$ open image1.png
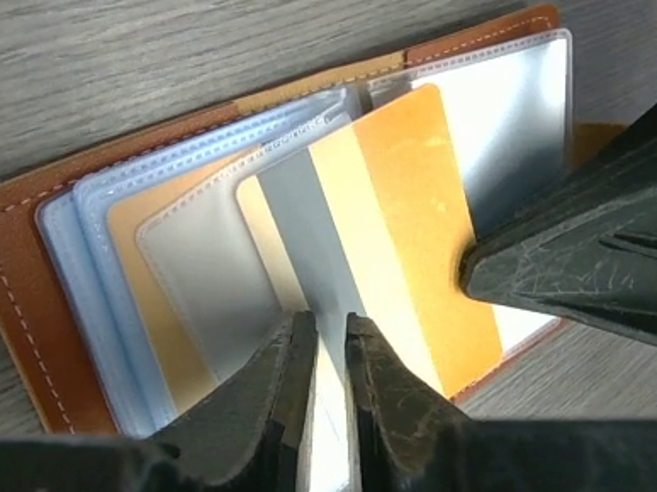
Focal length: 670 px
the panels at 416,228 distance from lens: 162 mm.
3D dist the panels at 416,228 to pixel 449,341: 36 mm.
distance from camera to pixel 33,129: 117 mm.
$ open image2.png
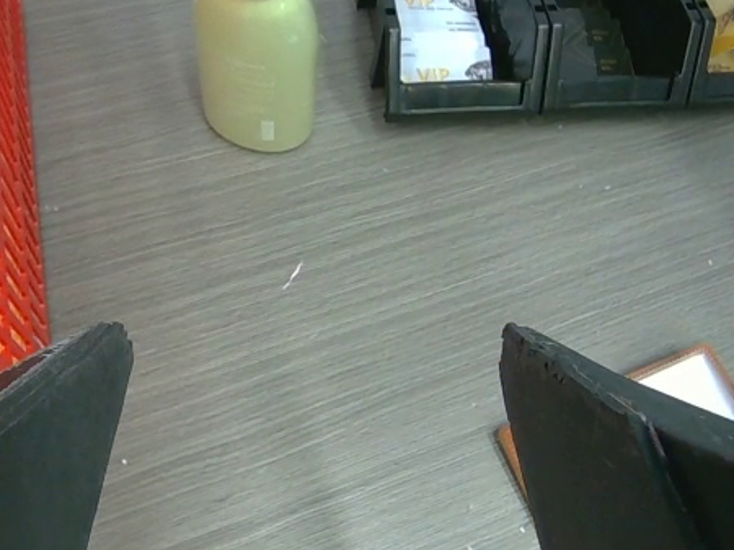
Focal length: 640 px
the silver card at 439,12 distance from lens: 534 mm.
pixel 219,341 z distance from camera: 411 mm.
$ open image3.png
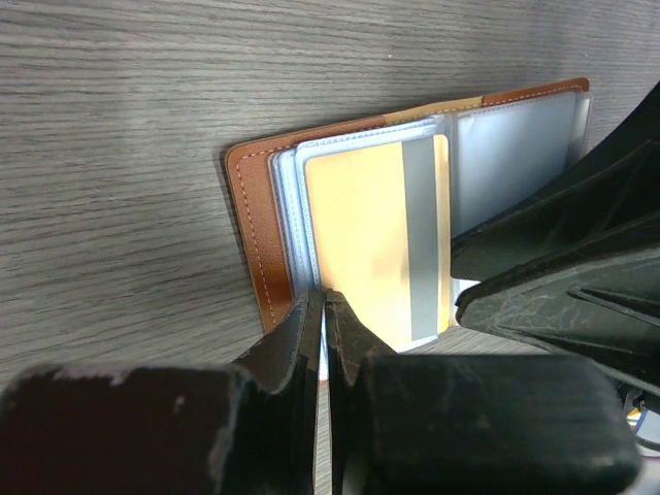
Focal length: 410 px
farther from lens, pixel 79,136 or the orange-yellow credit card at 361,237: The orange-yellow credit card at 361,237.
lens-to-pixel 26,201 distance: 102 mm.
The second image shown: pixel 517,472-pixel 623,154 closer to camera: Pixel 517,472.
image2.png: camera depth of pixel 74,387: 113 mm.
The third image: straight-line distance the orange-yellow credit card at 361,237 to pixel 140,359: 83 mm.
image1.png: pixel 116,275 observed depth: 121 mm.
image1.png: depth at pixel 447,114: 159 mm.
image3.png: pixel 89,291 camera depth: 115 mm.
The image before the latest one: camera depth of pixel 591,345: 444 mm.
